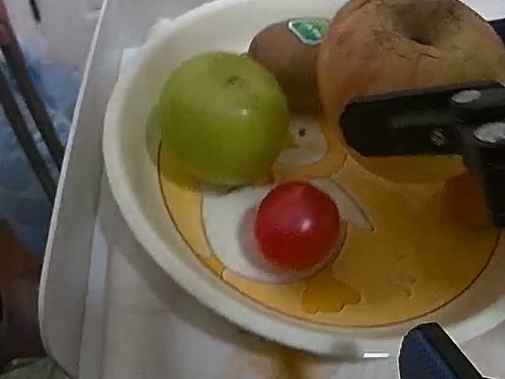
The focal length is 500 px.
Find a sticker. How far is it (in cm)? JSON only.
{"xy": [301, 28], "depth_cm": 21.5}
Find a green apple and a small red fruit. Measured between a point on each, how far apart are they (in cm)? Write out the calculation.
Green apple: pixel (225, 119), depth ≈ 17.7 cm
Small red fruit: pixel (297, 217), depth ≈ 17.2 cm
Offset in the image plane ≈ 4.3 cm
Depth offset = 17.7 - 17.2 = 0.5 cm
Straight-line distance = √(offset in the image plane² + depth offset²) = √(4.3² + 0.5²) = 4.3 cm
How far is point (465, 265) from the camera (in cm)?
18.1
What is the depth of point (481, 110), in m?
0.099
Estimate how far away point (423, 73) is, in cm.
13.5
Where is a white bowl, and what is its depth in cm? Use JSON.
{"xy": [225, 24], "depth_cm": 24.6}
